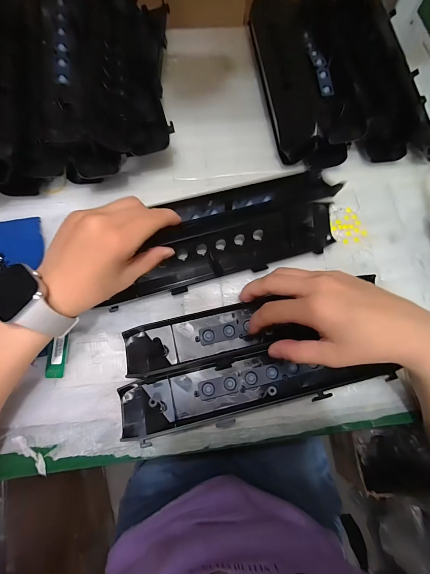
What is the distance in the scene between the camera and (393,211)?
13.95 inches

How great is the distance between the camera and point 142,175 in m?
0.363

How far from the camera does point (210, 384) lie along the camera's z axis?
0.284m

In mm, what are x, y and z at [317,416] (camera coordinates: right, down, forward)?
(102, 129, 287)

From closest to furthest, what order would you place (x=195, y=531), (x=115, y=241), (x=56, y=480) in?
(x=115, y=241)
(x=195, y=531)
(x=56, y=480)

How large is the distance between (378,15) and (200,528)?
0.681m

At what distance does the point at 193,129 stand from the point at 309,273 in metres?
0.272

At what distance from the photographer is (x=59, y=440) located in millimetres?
275

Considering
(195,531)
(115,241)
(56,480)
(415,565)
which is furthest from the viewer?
(415,565)

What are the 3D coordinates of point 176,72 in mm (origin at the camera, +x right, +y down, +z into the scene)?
(-55, -304, 408)

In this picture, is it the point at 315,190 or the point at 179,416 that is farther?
the point at 315,190

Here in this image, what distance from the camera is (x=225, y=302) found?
318 millimetres

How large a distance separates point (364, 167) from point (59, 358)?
0.421 m

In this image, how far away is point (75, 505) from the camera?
25.70 inches

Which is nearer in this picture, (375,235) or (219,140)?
(375,235)

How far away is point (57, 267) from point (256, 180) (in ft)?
0.796

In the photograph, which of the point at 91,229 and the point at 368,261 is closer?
the point at 91,229

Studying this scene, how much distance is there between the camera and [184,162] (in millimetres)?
369

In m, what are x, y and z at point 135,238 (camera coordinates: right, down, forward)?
(-0.065, -0.040, 0.236)

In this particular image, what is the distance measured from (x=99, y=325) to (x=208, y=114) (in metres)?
0.320

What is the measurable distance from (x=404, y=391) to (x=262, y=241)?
213 mm

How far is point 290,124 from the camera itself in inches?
14.91

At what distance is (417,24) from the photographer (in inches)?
18.01
